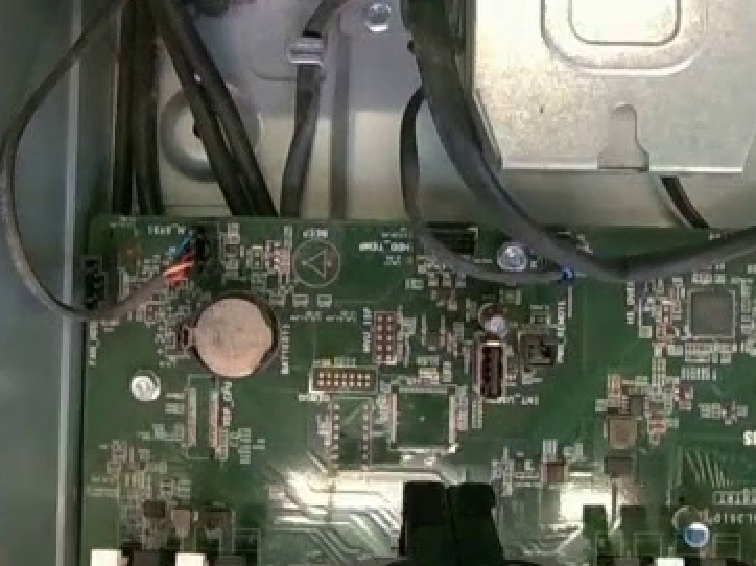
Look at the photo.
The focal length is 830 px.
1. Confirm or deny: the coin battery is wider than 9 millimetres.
yep
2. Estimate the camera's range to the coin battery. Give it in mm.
209 millimetres
